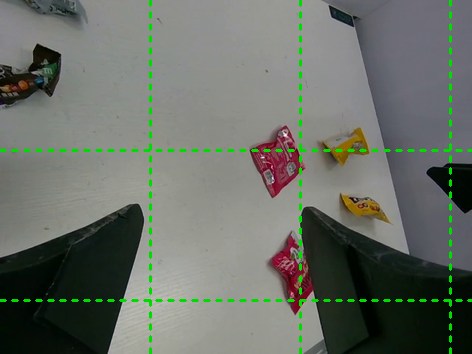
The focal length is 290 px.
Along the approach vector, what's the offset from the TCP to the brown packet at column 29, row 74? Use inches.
6.3in
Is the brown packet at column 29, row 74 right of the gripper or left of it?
left
